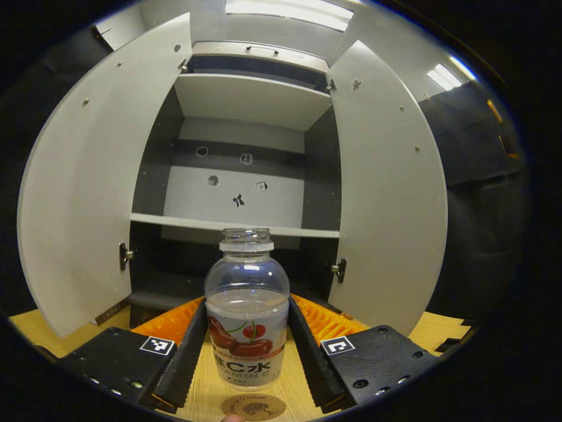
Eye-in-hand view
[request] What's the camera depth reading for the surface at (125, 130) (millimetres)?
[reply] 190 mm
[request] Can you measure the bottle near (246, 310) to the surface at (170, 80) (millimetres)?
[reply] 517 mm
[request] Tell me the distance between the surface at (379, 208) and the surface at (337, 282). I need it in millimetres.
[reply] 197 mm
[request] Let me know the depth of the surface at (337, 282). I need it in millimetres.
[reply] 367 mm
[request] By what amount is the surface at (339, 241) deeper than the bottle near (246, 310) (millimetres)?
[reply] 306 mm
